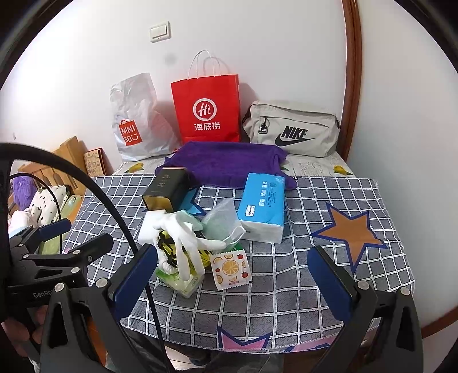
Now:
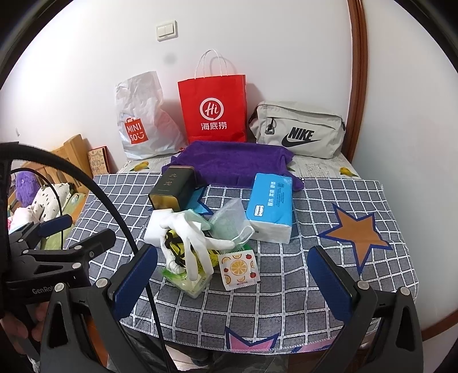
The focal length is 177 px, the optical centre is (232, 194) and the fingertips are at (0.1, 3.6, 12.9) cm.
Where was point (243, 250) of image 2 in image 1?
[234, 250]
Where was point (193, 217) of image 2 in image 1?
[185, 218]
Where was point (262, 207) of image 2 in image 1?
[253, 207]
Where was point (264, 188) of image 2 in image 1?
[256, 187]
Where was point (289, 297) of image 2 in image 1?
[281, 297]
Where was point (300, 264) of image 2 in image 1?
[293, 264]
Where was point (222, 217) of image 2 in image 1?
[215, 217]
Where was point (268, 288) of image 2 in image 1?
[260, 288]
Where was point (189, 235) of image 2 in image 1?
[181, 236]
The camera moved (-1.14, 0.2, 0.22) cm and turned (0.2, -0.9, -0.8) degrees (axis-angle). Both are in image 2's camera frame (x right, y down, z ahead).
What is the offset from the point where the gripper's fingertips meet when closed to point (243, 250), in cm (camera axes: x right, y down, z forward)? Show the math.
Match in image 1: (234, 250)
Lens distortion: small
Corrected for the turn = (234, 250) rotated by (-0.2, 0.9, 0.8) degrees = (236, 251)
Parallax in x = 236 - 243 = -7 px, too small to triangulate
Depth by eye ≈ 31.0 cm
Right of the camera ≈ 1.9 cm
Down from the camera ≈ 10.1 cm
From the fingertips = (right, down, depth) - fingertips = (1.9, 10.1, 31.0) - (0.1, 3.6, 12.9) = (1.8, 6.5, 18.1) cm
Would the fingertips close on that exact spot? no
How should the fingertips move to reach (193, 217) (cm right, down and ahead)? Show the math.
Match in image 1: (185, 218)
Lens distortion: small
Corrected for the turn = (185, 218) rotated by (-0.2, 0.9, 0.8) degrees = (188, 218)
Parallax in x = 188 - 193 = -5 px, too small to triangulate
Depth by eye ≈ 32.7 cm
Right of the camera ≈ -7.5 cm
Down from the camera ≈ 4.2 cm
From the fingertips = (right, down, depth) - fingertips = (-7.5, 4.2, 32.7) - (0.1, 3.6, 12.9) = (-7.6, 0.6, 19.8) cm
Would the fingertips close on that exact spot? no
